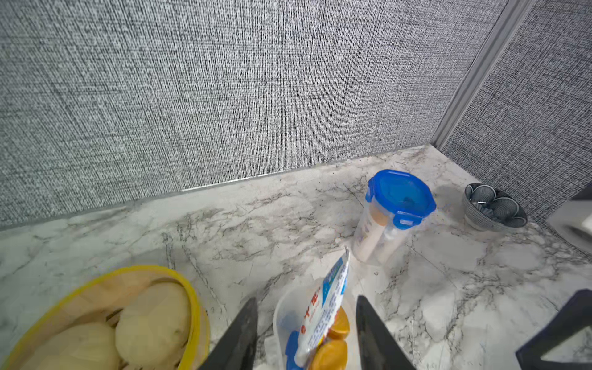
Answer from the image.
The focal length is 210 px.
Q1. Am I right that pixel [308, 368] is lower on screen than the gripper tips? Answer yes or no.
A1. yes

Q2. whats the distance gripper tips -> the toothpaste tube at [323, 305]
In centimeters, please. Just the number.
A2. 8.7

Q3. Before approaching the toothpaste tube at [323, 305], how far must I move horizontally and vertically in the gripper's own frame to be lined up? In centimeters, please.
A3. right 1.7, down 7.0

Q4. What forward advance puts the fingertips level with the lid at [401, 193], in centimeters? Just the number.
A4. 18.2

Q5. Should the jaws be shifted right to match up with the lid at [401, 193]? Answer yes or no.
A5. yes

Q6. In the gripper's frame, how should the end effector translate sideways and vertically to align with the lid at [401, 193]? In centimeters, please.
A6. right 13.3, down 4.3

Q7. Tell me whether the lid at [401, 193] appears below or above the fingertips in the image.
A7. above

